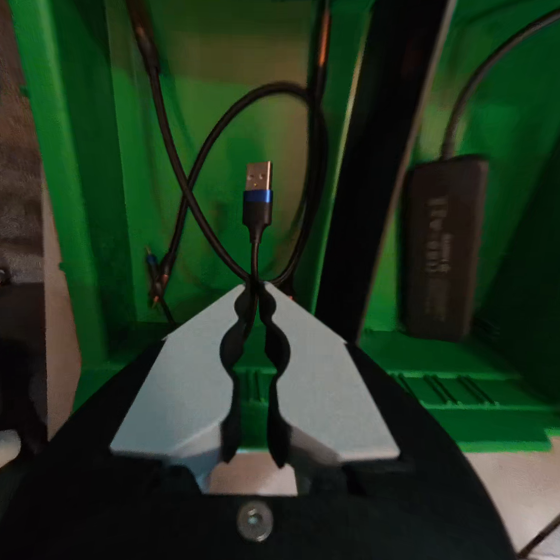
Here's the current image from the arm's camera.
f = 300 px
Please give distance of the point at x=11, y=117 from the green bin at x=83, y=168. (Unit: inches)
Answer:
35.8 inches
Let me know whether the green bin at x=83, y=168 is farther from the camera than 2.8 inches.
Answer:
yes
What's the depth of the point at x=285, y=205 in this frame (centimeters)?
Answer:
20.1 centimeters
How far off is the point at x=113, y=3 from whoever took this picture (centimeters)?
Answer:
15.6 centimeters
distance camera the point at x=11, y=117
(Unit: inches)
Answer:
29.5 inches
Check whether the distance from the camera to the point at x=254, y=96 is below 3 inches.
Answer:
no
